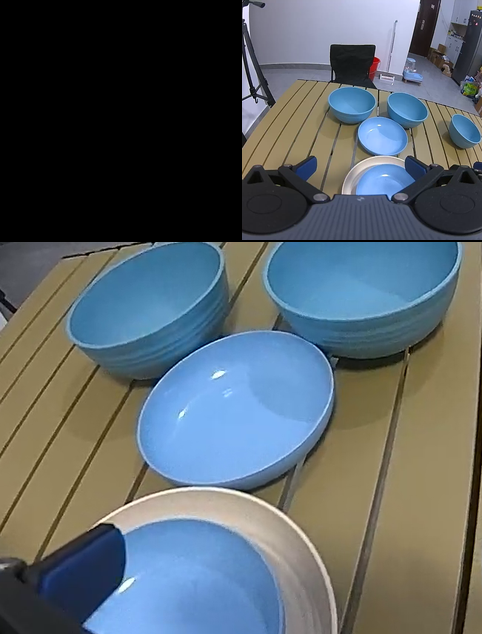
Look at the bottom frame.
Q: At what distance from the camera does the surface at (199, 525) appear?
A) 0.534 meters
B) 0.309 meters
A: B
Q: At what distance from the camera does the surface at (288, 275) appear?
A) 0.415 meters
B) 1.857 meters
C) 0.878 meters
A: A
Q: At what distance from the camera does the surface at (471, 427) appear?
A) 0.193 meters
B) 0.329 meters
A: B
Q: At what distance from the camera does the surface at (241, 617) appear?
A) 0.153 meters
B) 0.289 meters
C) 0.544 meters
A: B
